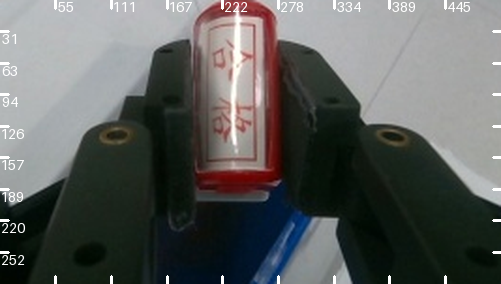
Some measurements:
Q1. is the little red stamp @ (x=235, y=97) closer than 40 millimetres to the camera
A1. No

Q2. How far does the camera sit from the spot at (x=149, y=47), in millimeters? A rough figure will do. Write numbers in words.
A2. Two hundred two millimetres

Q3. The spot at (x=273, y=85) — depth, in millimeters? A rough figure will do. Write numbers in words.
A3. One hundred millimetres

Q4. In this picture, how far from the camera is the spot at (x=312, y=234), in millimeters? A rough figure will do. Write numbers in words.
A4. One hundred eighty-five millimetres

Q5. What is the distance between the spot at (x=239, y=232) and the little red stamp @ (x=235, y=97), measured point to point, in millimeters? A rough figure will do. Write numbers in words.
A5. Eighty-four millimetres

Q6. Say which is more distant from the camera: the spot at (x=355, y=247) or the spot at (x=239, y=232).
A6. The spot at (x=239, y=232)

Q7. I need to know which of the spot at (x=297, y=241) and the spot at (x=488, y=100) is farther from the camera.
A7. The spot at (x=488, y=100)

